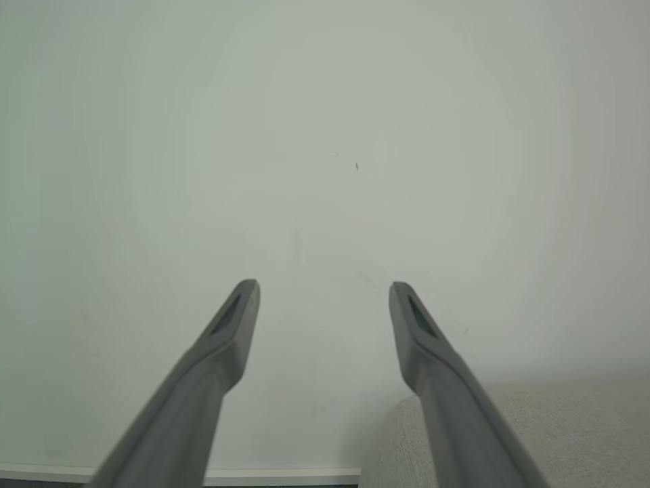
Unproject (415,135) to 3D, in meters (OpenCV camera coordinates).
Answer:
(0.120, -0.146, 0.457)

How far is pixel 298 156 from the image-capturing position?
460 millimetres

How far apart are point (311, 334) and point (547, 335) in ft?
1.284

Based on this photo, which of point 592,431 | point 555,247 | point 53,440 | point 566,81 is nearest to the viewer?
point 592,431

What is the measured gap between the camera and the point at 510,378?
1.791 ft

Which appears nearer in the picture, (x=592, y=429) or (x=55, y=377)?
(x=592, y=429)

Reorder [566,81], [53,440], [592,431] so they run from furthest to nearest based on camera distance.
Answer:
1. [53,440]
2. [566,81]
3. [592,431]

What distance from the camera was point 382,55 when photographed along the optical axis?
43.4 cm

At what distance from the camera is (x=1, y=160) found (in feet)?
1.485

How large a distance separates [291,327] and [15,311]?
43.5 centimetres

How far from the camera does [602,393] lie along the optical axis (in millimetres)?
351

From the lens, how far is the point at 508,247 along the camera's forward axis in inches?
19.45

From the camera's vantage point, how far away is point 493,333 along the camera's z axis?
527 mm

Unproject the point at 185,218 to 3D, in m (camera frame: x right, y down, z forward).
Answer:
(-0.199, -0.036, 0.476)

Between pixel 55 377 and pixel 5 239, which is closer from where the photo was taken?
pixel 5 239

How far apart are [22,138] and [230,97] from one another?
29.0 cm

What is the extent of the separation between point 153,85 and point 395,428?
1.707 feet

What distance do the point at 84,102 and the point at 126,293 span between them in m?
0.267

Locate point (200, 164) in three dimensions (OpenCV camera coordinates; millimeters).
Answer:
(-170, -108, 460)

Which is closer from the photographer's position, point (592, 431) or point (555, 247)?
point (592, 431)

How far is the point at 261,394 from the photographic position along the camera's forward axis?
547mm

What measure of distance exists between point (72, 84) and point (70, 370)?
0.438 m

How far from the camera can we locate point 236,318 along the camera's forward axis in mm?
90
